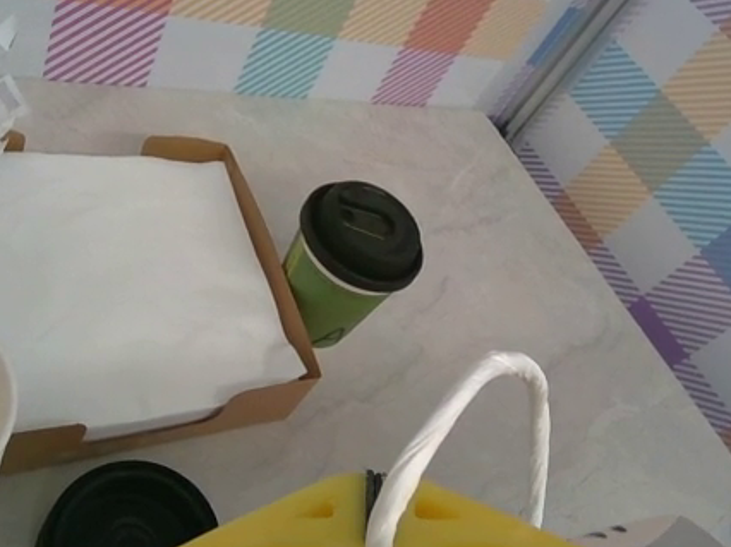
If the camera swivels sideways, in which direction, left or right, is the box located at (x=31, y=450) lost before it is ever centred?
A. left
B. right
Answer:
B
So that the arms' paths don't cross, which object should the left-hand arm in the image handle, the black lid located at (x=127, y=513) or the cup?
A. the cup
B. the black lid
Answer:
B
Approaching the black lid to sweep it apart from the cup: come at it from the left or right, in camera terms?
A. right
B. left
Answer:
A
